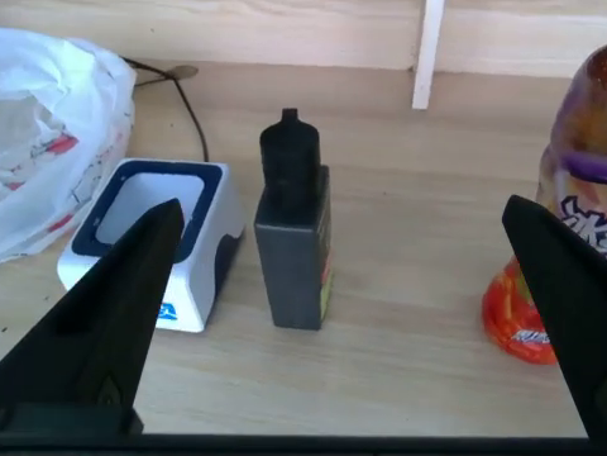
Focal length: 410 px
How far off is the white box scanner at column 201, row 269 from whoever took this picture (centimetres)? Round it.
28 cm.
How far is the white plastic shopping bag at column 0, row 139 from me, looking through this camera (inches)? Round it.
20 in.
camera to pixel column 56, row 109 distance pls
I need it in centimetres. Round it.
50 cm.
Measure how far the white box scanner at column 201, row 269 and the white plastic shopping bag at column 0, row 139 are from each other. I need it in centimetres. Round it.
39 cm.
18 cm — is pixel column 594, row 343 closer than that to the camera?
Yes.
